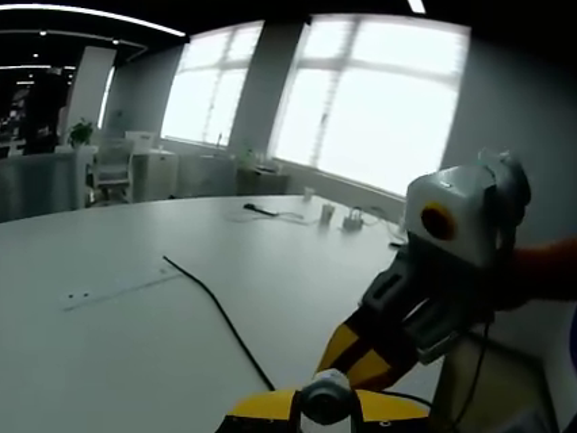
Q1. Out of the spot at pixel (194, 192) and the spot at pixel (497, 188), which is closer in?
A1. the spot at pixel (497, 188)

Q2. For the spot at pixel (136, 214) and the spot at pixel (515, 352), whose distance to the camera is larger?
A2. the spot at pixel (515, 352)

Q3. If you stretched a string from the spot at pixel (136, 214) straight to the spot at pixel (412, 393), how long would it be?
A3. 1.01m

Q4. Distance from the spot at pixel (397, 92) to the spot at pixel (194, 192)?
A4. 1.89m

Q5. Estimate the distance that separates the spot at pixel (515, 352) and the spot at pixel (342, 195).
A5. 2.20m

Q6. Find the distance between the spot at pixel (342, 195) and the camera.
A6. 2.61m

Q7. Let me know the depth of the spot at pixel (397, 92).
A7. 2.29m

